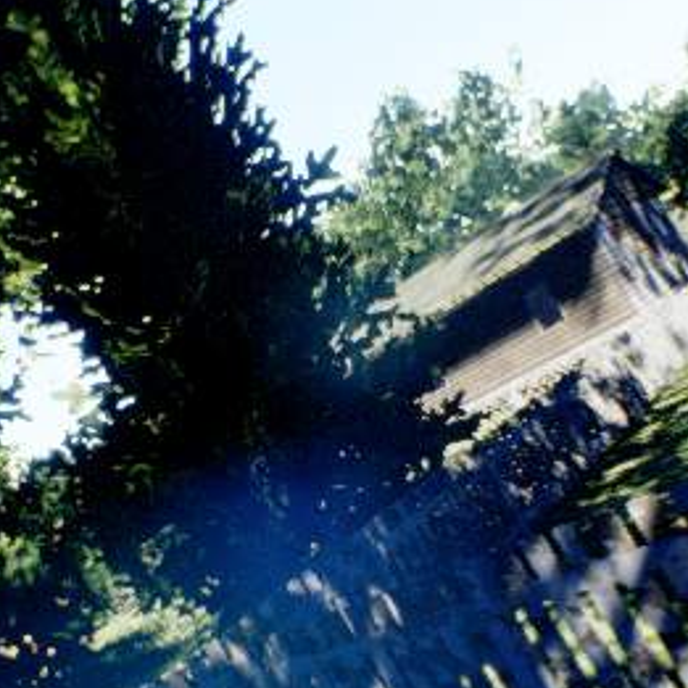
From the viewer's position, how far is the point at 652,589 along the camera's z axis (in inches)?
155

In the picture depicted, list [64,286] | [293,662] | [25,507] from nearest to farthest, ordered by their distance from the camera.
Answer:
[293,662] → [64,286] → [25,507]

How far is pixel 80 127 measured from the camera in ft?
29.3

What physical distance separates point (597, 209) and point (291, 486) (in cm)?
2298

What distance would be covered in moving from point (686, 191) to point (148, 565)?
34.0m

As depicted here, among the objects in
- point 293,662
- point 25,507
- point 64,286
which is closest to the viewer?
point 293,662

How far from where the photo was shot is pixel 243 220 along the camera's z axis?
1002 centimetres

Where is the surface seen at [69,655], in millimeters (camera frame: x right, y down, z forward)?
(-4457, 5071, 13092)

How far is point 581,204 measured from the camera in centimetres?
2777

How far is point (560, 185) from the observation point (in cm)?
3182

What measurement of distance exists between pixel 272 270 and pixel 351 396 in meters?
2.03

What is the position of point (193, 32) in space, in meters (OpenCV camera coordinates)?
(-1.88, -3.78, 10.75)

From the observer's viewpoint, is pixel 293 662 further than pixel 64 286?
No

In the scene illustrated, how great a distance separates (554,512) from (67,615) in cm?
782

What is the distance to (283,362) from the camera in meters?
9.40

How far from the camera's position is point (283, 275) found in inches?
392

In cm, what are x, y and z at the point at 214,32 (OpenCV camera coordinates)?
(-166, -389, 1108)

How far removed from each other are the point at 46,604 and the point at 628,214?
24.8 metres

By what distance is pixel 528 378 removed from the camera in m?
29.6

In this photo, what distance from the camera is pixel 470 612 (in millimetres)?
4569

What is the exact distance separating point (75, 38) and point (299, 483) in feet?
18.7

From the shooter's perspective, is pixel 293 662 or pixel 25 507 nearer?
pixel 293 662
